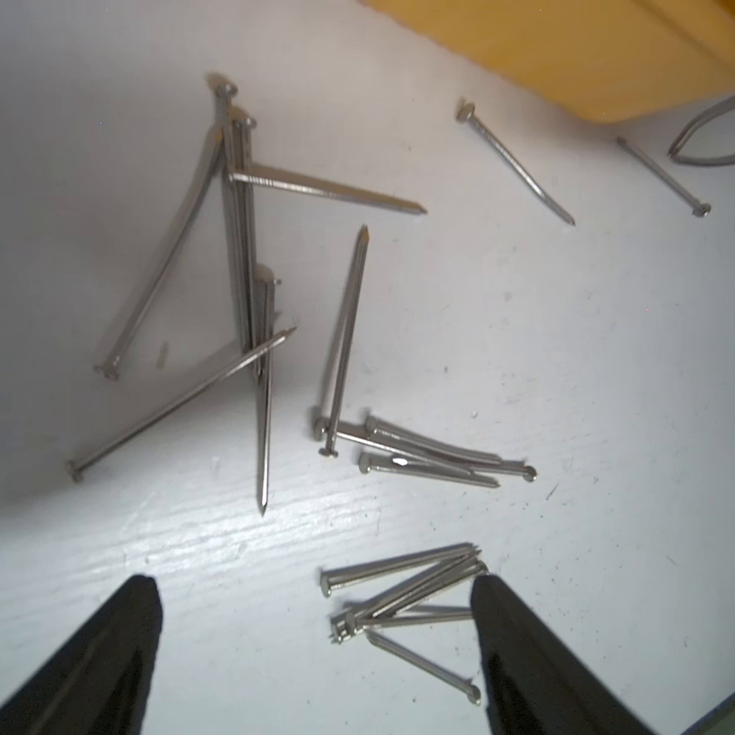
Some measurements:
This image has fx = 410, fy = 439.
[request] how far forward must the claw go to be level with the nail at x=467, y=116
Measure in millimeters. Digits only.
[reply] 108
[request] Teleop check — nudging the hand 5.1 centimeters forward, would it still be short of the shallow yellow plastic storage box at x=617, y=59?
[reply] Yes.
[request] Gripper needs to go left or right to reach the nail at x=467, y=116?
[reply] right
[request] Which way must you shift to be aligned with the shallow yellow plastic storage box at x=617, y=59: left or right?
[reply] right
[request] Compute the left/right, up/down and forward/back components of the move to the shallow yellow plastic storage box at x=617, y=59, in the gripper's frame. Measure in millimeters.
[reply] 93 right; 109 up; 92 forward
